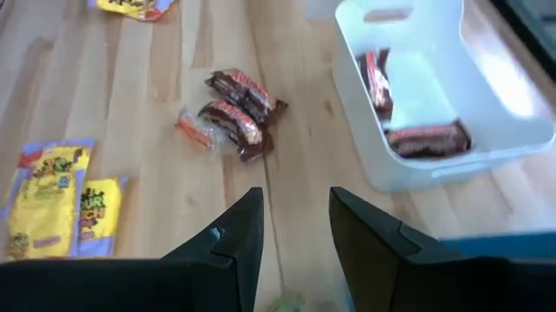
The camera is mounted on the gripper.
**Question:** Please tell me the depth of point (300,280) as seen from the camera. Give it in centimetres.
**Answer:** Looks like 24.7 cm.

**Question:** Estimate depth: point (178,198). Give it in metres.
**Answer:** I'd estimate 0.284 m.

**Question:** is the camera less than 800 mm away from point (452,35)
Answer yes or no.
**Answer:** yes

